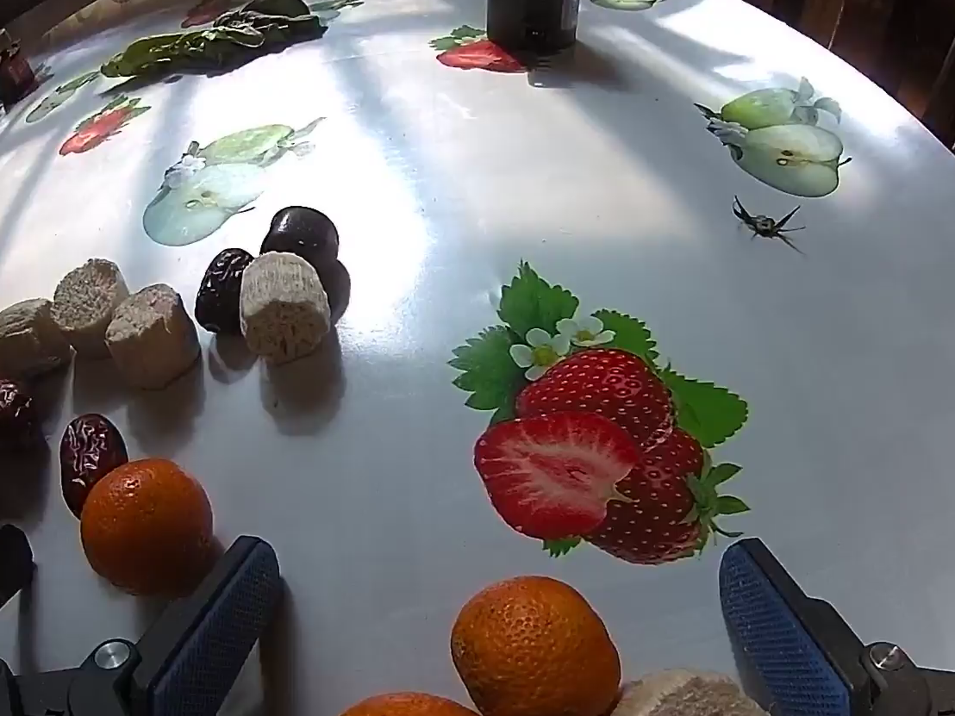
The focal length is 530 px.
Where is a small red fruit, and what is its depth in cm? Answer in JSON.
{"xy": [552, 471], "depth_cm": 12.4}
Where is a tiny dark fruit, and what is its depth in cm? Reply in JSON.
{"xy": [216, 301], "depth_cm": 13.8}
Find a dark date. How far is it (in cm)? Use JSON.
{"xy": [92, 445], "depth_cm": 10.8}
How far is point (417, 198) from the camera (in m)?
0.183
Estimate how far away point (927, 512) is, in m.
0.114
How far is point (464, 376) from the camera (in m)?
0.140
